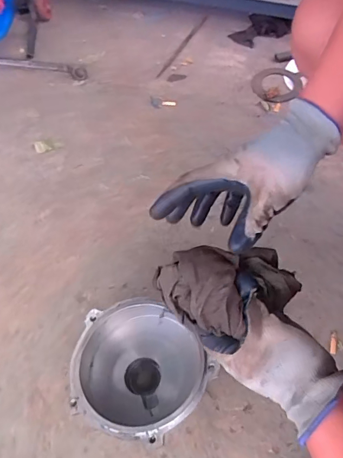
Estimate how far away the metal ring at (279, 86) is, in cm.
102.4
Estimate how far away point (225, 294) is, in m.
0.359
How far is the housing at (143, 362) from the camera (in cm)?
60.4
